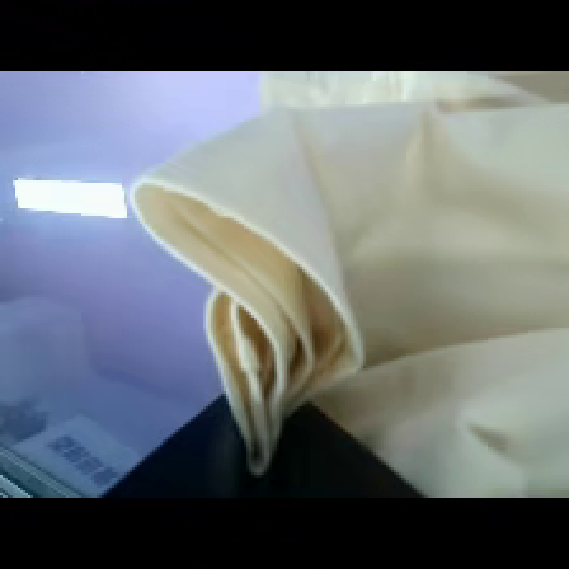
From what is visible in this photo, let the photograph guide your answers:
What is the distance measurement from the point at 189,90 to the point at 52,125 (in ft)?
0.48

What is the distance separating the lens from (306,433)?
126 mm

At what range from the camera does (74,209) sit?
42.3cm

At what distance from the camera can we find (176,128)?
1.062 ft

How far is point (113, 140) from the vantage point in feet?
1.21

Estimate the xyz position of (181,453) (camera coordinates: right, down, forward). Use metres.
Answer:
(-0.013, 0.027, 0.116)

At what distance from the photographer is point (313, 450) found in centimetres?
11.7

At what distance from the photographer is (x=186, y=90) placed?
311 mm

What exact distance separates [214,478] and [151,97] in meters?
0.28

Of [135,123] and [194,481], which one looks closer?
[194,481]

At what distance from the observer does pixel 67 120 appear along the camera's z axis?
0.39 metres

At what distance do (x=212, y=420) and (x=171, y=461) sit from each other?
0.02 metres

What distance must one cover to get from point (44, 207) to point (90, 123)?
0.10m

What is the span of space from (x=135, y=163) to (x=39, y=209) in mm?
136

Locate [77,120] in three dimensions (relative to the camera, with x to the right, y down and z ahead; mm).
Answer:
(-112, -130, 386)

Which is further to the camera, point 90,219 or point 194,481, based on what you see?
point 90,219

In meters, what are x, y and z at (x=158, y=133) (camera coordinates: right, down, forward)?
(-0.051, -0.105, 0.335)

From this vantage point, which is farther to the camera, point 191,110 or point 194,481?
point 191,110

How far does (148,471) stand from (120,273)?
1.041 ft

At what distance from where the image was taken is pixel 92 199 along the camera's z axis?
15.90 inches

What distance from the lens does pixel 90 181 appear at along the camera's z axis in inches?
15.69
